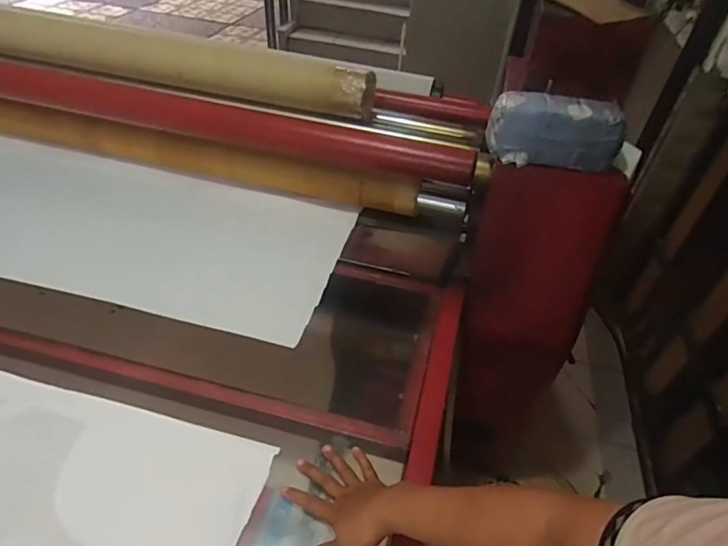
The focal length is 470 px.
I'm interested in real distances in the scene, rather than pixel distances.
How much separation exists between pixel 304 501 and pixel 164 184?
0.792m

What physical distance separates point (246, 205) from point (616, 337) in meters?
1.797

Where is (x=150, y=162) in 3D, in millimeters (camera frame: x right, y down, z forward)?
(-533, -277, 1214)

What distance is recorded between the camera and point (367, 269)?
1009 mm

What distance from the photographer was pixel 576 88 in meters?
1.039

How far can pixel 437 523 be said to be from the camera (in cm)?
49.7

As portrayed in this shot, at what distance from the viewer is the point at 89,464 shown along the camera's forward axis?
0.693 m

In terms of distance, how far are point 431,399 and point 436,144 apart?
0.570 m

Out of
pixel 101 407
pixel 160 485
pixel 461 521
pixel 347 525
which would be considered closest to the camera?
pixel 461 521

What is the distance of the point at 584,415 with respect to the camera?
1724 millimetres

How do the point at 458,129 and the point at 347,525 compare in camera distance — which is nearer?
the point at 347,525

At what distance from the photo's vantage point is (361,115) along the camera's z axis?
1.042 meters

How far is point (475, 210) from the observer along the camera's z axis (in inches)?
40.78

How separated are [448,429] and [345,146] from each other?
0.836 m

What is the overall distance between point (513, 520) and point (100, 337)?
86.7cm

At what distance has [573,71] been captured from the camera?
102.6cm

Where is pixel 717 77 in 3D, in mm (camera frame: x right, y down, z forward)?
(1241, -684, 1594)

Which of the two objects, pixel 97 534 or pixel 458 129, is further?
pixel 458 129

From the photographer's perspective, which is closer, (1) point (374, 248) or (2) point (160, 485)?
(2) point (160, 485)

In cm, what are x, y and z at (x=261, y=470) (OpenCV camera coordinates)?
(-14.5, 28.0, 67.8)

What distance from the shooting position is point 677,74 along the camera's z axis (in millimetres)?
1745

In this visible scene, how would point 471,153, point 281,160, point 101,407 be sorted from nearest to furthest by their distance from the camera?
point 101,407 < point 471,153 < point 281,160

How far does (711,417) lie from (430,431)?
112.2cm
